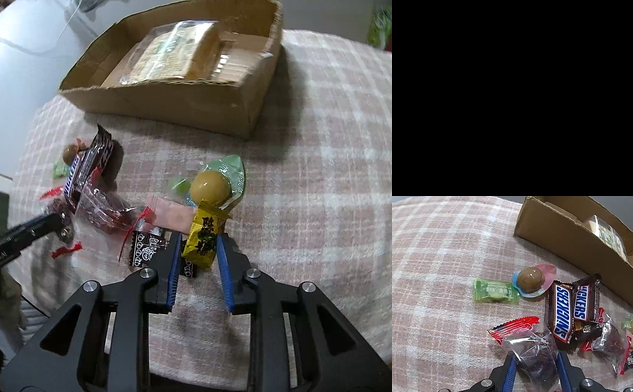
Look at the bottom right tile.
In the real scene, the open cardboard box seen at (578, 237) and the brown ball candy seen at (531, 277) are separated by eight centimetres, point to point.
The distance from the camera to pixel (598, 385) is six centimetres.
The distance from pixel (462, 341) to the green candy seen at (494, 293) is five centimetres.
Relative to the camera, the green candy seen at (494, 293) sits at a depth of fourteen centimetres.
